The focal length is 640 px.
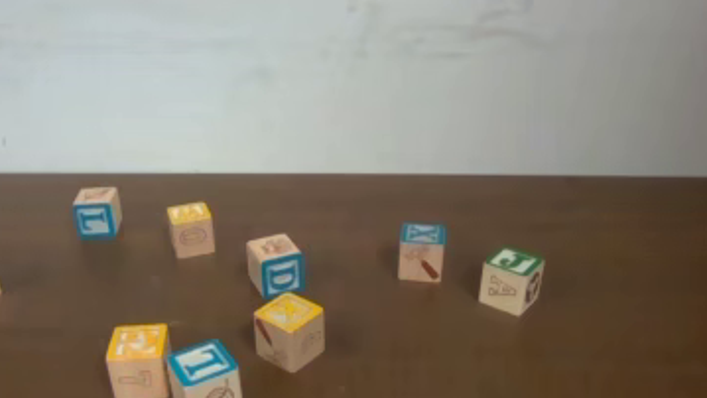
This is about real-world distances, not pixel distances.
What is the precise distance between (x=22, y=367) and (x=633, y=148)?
553 mm

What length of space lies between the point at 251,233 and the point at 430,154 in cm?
20.4

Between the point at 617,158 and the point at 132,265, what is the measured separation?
1.495 feet

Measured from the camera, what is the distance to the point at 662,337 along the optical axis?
1.320 ft

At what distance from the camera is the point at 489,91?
1.980ft

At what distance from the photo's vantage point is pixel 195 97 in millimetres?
605

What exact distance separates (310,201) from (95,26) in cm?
25.1

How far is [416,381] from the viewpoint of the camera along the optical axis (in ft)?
1.181

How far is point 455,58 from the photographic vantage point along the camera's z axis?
590mm

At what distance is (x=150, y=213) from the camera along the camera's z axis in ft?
1.810

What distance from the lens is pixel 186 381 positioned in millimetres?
309

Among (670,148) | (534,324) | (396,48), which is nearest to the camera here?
(534,324)

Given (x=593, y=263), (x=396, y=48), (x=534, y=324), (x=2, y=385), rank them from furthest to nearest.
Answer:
(x=396, y=48), (x=593, y=263), (x=534, y=324), (x=2, y=385)

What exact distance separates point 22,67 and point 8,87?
26mm

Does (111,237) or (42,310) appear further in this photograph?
(111,237)

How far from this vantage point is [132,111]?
2.003ft

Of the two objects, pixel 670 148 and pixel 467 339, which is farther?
pixel 670 148

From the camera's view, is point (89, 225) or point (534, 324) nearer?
point (534, 324)

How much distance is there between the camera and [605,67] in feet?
1.950

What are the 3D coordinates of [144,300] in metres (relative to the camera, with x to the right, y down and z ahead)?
(-0.145, 0.070, 0.430)

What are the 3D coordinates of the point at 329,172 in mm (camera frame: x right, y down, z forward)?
(-24, -25, 637)

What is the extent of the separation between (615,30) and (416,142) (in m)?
0.195

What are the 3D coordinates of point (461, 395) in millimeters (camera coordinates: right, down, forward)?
(60, 108, 350)
